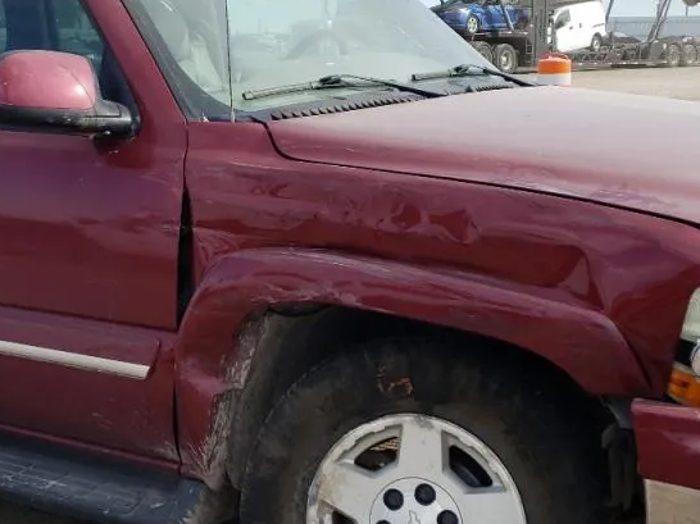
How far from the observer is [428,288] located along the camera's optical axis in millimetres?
2677

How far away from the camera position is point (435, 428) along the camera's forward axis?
9.14 ft

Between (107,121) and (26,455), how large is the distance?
1.07 m

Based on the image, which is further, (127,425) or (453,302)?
(127,425)

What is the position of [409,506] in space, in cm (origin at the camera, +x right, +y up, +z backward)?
(13, -57, -284)

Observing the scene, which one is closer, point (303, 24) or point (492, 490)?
point (492, 490)

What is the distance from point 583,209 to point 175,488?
4.38ft

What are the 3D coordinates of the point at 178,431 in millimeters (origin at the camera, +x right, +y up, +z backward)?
(-447, -440, -3114)

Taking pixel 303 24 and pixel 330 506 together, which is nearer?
pixel 330 506

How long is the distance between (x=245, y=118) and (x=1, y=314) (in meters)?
0.91

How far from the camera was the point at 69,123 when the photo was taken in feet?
9.55

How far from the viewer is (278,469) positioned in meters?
2.91

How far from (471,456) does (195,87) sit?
3.84ft

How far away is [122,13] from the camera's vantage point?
10.5 ft

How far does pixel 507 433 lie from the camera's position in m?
2.68

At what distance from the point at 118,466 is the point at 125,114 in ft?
3.24

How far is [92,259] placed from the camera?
311 centimetres

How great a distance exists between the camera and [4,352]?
3305mm

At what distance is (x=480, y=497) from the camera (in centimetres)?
276

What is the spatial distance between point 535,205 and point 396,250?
330mm

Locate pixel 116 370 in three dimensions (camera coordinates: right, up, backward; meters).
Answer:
(-0.62, -0.29, -3.13)
